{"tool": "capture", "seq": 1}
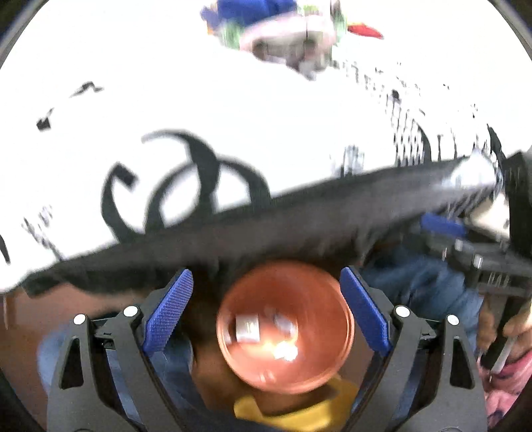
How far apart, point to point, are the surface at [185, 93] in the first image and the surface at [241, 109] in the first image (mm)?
50 mm
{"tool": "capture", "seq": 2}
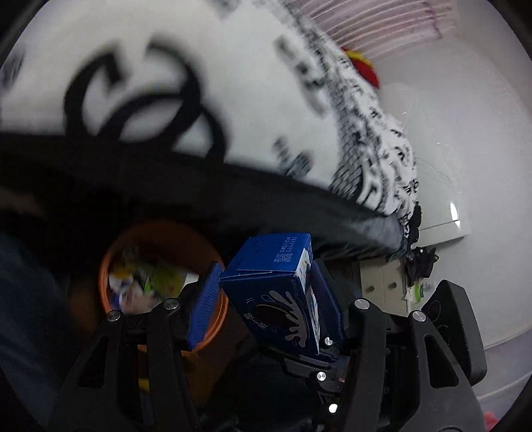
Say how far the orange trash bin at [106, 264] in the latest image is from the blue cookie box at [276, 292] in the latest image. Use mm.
270 mm
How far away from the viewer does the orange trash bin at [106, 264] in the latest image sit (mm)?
224 mm
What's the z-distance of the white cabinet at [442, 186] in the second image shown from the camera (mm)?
1248 mm
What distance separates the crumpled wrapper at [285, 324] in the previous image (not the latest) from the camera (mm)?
521 mm
